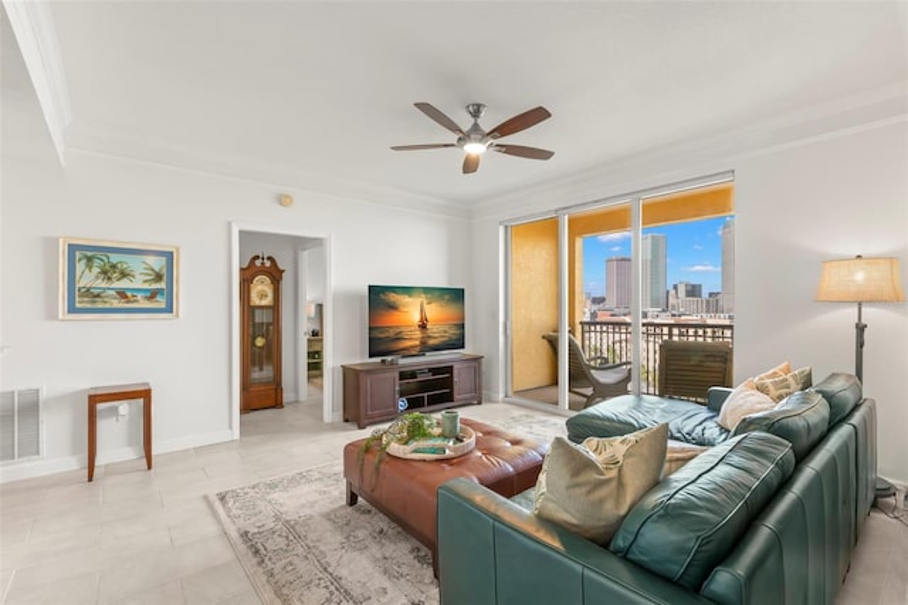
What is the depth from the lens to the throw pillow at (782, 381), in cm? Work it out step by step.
Opposite edges: (759, 391), (810, 367)
Physical size across the line of sight ≈ 34.0 cm
Apparent size = √((810 − 759)² + (391 − 367)²) = 56 px
Focal length ≈ 440 px
Depth = focal length × physical size ÷ apparent size = 440 × 34.0 ÷ 56 = 267.1 cm
